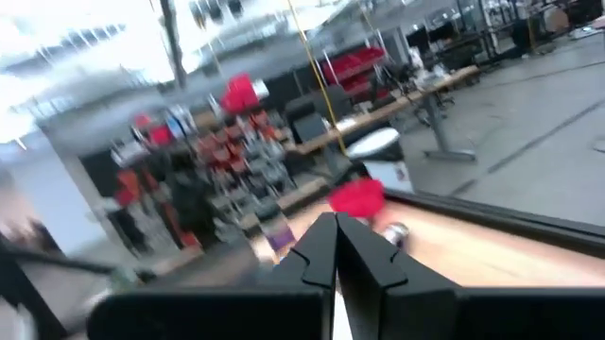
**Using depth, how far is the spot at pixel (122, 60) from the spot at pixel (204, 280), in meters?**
4.32

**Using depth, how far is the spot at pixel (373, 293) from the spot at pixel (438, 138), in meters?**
3.35

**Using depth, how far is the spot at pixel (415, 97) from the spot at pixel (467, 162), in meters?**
0.82

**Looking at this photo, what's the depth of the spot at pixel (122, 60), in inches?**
154

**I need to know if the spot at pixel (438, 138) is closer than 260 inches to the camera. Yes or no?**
Yes.

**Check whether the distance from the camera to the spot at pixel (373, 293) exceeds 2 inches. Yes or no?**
Yes.

